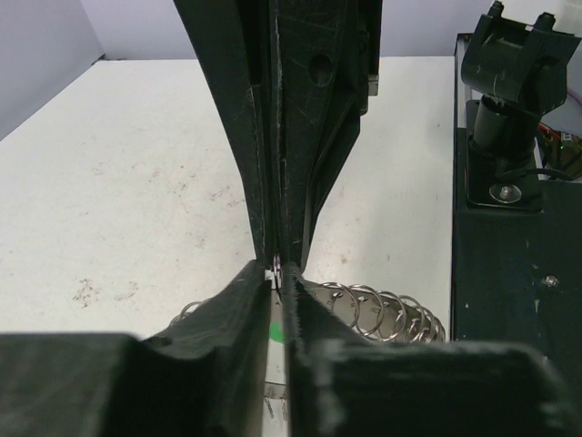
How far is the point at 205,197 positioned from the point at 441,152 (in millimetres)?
290

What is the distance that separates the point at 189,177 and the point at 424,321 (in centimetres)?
33.2

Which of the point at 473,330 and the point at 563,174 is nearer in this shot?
the point at 473,330

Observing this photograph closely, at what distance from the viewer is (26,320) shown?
1.257 feet

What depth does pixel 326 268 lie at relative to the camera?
0.380m

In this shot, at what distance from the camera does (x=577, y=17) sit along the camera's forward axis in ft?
1.086

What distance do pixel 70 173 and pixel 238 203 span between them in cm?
26.9

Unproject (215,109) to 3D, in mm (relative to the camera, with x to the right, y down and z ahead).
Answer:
(-120, -171, 620)

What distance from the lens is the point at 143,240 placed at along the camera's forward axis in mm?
438

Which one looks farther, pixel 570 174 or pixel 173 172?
pixel 173 172

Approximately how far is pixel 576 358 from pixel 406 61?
1.673 ft

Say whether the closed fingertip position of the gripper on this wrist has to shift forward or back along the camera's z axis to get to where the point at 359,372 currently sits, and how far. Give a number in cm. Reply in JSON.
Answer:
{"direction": "back", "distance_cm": 11.8}

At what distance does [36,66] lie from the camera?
73.1 centimetres

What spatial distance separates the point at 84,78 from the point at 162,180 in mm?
419

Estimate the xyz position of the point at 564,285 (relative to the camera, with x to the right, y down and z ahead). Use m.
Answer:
(0.233, 0.057, 0.333)

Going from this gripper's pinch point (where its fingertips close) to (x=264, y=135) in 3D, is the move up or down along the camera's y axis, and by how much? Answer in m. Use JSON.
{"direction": "up", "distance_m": 0.048}

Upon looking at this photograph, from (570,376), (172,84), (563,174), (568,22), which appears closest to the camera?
(570,376)

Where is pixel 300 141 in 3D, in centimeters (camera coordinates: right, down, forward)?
(0.3, -2.7, 13.9)

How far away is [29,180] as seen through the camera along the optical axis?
551 millimetres

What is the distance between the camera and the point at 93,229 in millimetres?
463

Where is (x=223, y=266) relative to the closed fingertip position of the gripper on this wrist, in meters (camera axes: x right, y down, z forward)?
(-0.062, 0.030, 0.249)

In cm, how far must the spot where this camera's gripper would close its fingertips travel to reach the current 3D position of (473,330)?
23.9

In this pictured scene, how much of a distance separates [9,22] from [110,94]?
0.200 meters

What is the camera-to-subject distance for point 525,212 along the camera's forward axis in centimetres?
39.1

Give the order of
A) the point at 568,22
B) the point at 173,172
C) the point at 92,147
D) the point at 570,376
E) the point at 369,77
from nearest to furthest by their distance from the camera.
the point at 369,77 → the point at 570,376 → the point at 568,22 → the point at 173,172 → the point at 92,147

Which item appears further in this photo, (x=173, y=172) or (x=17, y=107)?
(x=17, y=107)

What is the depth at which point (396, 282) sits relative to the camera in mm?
358
